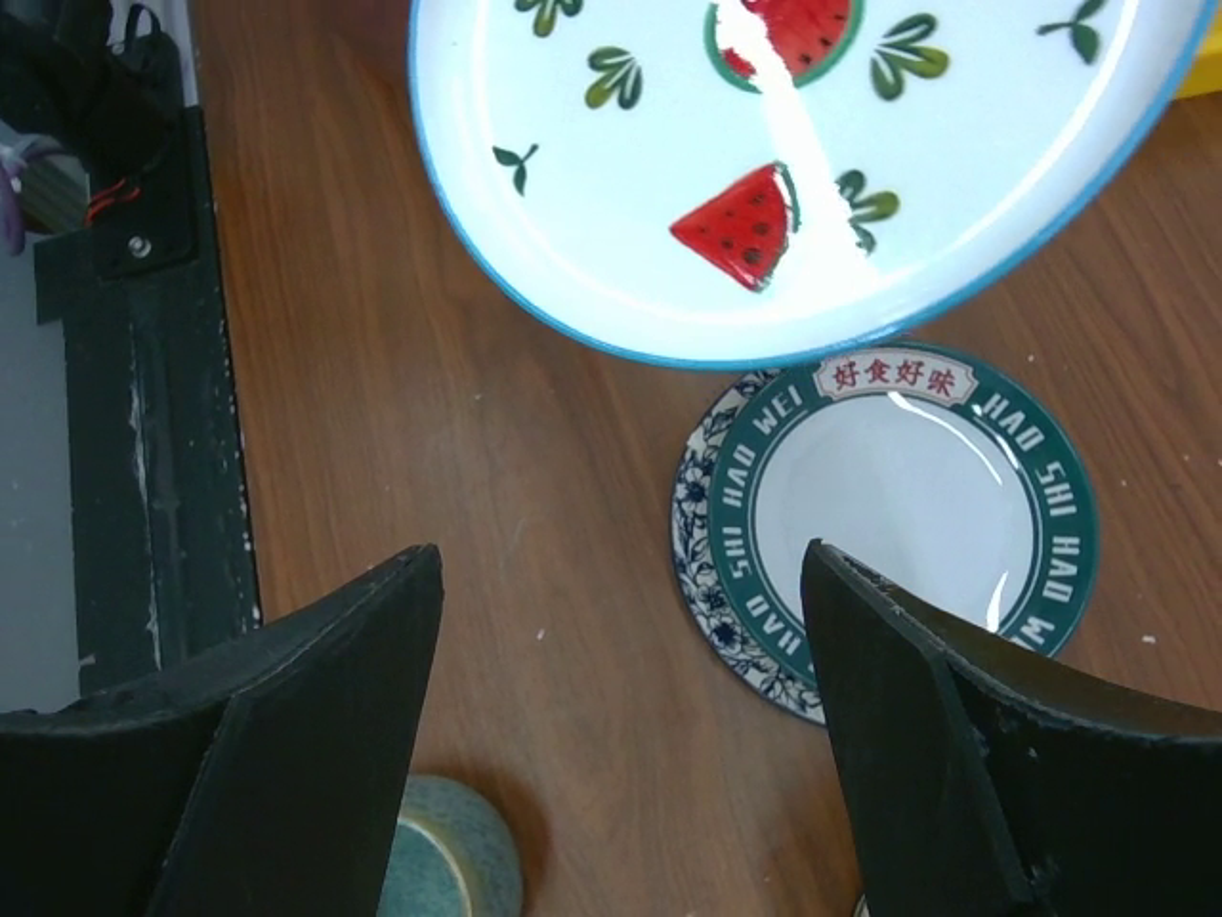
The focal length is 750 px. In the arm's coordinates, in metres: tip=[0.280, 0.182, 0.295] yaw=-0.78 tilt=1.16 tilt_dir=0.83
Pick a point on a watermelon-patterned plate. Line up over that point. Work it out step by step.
Watermelon-patterned plate: pixel (701, 182)
Going straight down, the gripper lands at: (667, 645)
Offset right in the picture ≈ 0.020 m
Offset up in the picture ≈ 0.105 m
Picture right, in the arm's axes = (cos(yaw), sin(yaw)) = (cos(-0.78), sin(-0.78)) = (0.711, -0.703)
Picture up, in the arm's axes = (-sin(yaw), cos(yaw)) = (0.703, 0.711)
Move = offset right × picture right + offset up × picture up = 0.020 × (0.711, -0.703) + 0.105 × (0.703, 0.711) = (0.088, 0.061) m
Target = tip + move = (0.280, 0.182) + (0.088, 0.061) = (0.368, 0.243) m
Distance to move = √(0.088² + 0.061²) = 0.107 m
Lined up to begin with (within 0.02 m)? 0.107 ≥ 0.02, so no
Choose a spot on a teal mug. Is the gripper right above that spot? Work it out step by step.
Teal mug: pixel (455, 868)
Going straight down, the gripper lands at: (667, 645)
Offset right in the picture ≈ -0.089 m
Offset up in the picture ≈ -0.099 m
Picture right, in the arm's axes = (cos(yaw), sin(yaw)) = (cos(-0.78), sin(-0.78)) = (0.711, -0.703)
Picture up, in the arm's axes = (-sin(yaw), cos(yaw)) = (0.703, 0.711)
Move = offset right × picture right + offset up × picture up = -0.089 × (0.711, -0.703) + (-0.099) × (0.703, 0.711) = (-0.133, -0.008) m
Target = tip + move = (0.280, 0.182) + (-0.133, -0.008) = (0.147, 0.174) m
Distance to move = √((-0.133)² + (-0.008)²) = 0.133 m
Lined up (within 0.02 m)? 0.133 ≥ 0.02, so no
